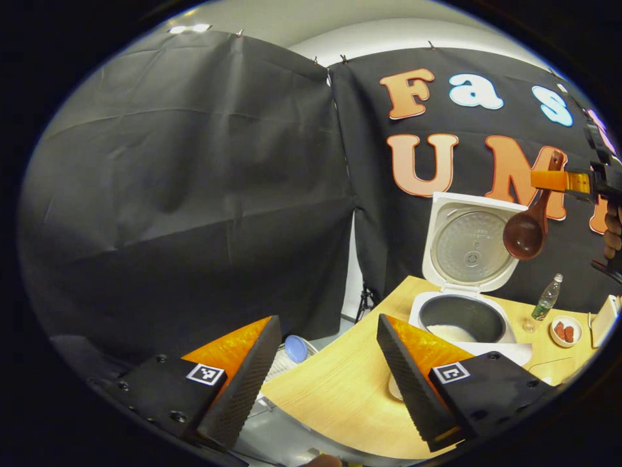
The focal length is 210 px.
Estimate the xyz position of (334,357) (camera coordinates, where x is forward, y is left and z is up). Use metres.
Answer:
(0.417, -0.051, -0.342)

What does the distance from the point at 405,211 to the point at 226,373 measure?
3.066ft

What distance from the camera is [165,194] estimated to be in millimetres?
413

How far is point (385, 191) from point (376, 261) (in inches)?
16.37

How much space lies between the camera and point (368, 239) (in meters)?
1.046

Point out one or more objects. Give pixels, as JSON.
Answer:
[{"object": "spoon", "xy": [525, 233]}]

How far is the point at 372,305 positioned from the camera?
1.155 m

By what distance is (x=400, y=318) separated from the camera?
1.834 ft

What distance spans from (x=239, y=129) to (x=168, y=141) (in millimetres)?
242

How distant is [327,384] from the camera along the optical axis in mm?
331

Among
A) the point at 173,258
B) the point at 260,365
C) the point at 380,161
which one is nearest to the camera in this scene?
the point at 260,365

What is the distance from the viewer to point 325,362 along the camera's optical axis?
15.81 inches

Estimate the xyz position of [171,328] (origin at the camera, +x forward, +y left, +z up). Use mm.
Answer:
(441, 412, -309)

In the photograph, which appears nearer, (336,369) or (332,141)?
(336,369)

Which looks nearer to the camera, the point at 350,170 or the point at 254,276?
the point at 254,276

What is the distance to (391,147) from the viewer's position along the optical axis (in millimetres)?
830

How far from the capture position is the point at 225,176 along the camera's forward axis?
0.540 metres

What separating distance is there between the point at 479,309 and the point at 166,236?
2.563 feet
